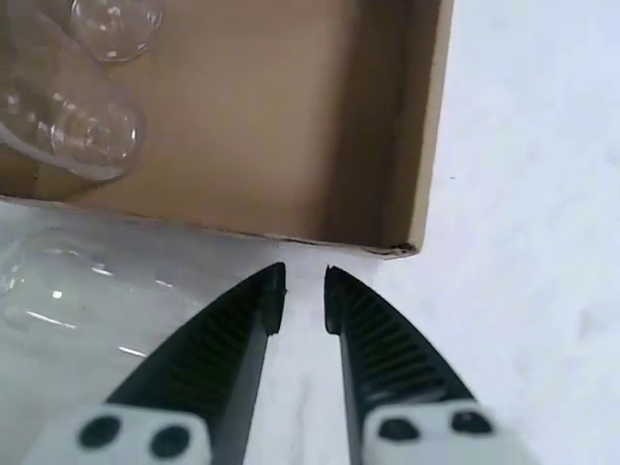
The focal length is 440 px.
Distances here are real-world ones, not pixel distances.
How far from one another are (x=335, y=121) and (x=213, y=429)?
0.146 m

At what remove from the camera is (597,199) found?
191 millimetres

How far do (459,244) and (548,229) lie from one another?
0.127 ft

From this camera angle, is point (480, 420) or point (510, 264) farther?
point (510, 264)

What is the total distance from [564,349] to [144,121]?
0.204 metres

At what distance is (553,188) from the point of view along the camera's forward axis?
193 millimetres

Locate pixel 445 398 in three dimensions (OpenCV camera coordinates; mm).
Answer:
(26, 32, 83)

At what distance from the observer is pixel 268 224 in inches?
7.46

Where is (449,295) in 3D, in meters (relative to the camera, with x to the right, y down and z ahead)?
(0.062, 0.030, 0.186)

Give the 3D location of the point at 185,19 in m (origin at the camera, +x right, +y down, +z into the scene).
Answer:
(-0.055, -0.096, 0.205)

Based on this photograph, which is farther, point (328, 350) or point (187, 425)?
point (328, 350)

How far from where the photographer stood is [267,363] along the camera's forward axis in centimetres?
18.4

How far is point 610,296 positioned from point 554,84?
0.315 feet

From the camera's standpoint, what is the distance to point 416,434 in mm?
74

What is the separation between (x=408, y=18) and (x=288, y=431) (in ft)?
0.606

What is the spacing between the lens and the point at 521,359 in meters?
0.181

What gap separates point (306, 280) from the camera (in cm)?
18.8

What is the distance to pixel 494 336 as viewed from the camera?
18.3 centimetres

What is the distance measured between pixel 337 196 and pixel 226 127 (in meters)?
0.059

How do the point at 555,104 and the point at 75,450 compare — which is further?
the point at 555,104

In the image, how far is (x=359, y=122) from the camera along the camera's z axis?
0.638 feet
